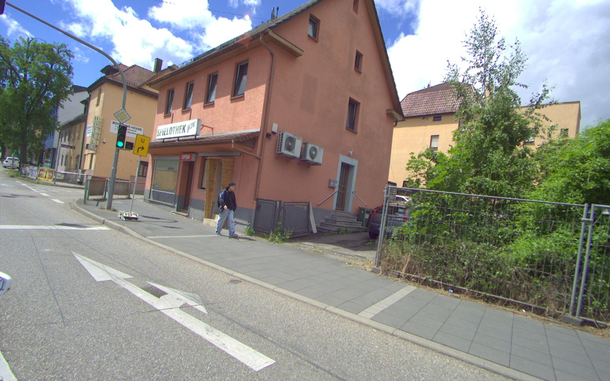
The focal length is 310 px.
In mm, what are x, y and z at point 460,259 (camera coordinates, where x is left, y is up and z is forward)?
(-3155, -1193, 6403)

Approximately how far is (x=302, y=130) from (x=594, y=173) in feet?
28.3

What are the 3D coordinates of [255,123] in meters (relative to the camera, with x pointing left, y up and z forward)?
(1.76, 2.52, 10.86)

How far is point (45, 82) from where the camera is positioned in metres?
29.6

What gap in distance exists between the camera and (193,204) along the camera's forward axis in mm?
13335

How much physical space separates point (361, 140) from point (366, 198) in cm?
274

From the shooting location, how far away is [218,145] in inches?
436

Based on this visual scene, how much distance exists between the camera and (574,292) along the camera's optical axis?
17.4 feet

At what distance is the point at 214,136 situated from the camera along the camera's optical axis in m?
12.6

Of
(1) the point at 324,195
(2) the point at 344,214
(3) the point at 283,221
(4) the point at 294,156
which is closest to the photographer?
(3) the point at 283,221

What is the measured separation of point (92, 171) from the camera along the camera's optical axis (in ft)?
83.3

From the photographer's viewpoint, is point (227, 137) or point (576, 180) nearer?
point (576, 180)

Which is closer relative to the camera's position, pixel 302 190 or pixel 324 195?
pixel 302 190

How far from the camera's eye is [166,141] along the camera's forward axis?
1529 centimetres

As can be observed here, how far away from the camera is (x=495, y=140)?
8207mm

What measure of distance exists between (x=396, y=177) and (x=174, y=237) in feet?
96.9

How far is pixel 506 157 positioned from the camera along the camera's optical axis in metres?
7.81

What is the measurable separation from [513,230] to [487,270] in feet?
6.44

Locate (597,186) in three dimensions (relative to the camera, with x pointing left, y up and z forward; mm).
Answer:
(-5241, 222, 5650)

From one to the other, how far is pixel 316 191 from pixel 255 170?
3186 mm

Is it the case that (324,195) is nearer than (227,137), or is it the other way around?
(227,137)

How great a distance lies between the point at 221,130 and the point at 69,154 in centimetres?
2979

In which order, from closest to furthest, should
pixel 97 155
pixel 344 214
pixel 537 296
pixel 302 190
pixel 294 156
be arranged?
pixel 537 296 → pixel 294 156 → pixel 302 190 → pixel 344 214 → pixel 97 155
